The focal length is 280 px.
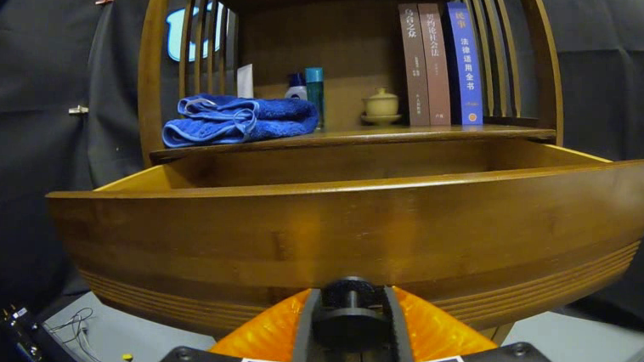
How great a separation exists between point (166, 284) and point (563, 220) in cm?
26.3

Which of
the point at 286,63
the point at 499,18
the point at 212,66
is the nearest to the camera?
the point at 499,18

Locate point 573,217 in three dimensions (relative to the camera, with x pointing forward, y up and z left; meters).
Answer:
(0.120, -0.028, -0.156)

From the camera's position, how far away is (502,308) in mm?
138

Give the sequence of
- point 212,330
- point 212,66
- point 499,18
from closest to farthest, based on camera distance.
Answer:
point 212,330
point 499,18
point 212,66

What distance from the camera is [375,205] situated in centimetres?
12.9

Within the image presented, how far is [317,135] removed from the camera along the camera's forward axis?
342 mm

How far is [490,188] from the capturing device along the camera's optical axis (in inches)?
4.77

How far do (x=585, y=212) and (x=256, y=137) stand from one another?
12.47 inches

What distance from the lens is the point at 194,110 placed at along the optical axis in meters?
0.367

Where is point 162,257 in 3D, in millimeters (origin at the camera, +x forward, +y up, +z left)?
(151, -56, 103)

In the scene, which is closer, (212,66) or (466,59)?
(466,59)

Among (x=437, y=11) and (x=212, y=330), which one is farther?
(x=437, y=11)

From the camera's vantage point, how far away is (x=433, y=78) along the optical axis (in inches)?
16.42

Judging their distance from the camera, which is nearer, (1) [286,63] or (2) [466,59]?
(2) [466,59]

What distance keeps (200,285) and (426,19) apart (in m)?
0.533

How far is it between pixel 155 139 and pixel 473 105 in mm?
497

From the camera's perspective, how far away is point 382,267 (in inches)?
5.41

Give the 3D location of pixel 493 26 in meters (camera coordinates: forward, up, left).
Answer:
(0.338, 0.307, -0.283)

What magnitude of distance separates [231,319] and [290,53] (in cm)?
61.9

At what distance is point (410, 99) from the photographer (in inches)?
17.17

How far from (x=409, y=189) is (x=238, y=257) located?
0.324ft

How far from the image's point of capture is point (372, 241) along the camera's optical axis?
0.134 m
